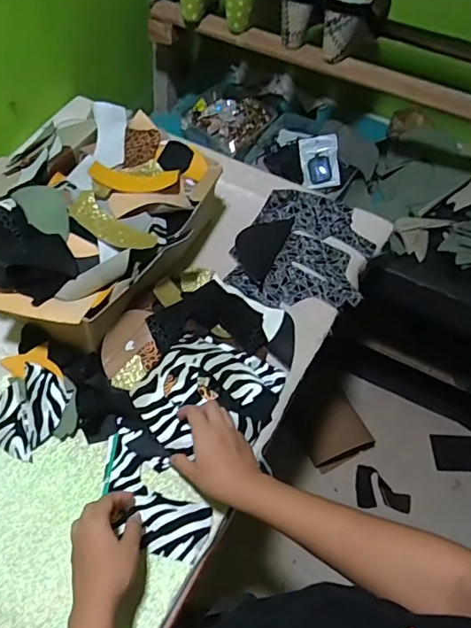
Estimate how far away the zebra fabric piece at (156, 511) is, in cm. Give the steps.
Endpoints: (110, 438), (208, 544)
True size ~ 17.2 cm
Size in pixels = sqrt((208 - 110)**2 + (544 - 438)**2) = 144 px
Focal length ~ 490 px
Depth = focal length * true size / size in pixels = 490 * 17.2 / 144 = 58.5 cm
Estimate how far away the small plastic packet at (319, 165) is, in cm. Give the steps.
Endpoints: (319, 135), (319, 190)
True size ~ 10.6 cm
Size in pixels = 190 - 135 = 55 px
Depth = focal length * true size / size in pixels = 490 * 10.6 / 55 = 94.4 cm
